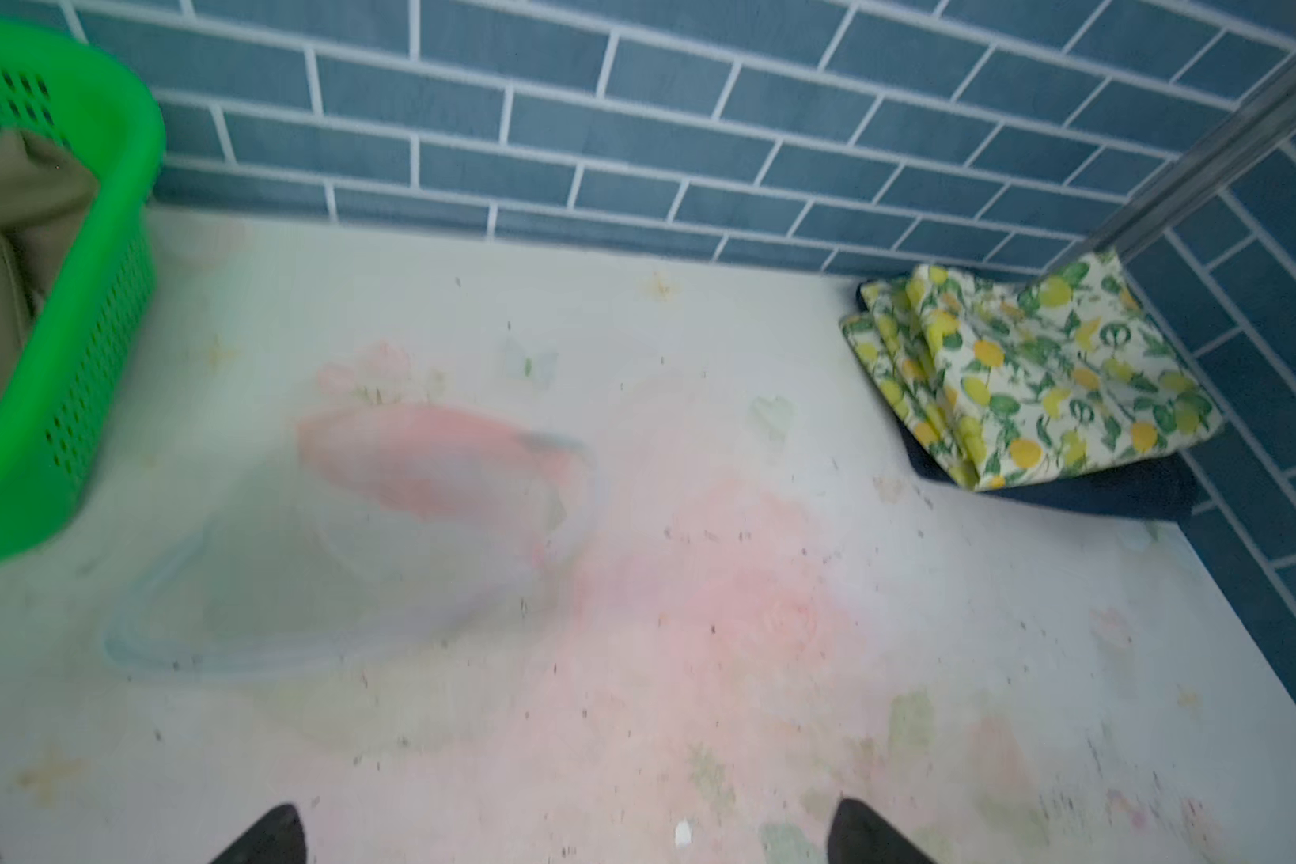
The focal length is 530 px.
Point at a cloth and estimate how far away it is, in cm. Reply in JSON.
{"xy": [1033, 382], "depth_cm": 38.8}
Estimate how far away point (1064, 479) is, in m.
0.42
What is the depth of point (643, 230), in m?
0.47
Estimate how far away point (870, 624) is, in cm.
34.6
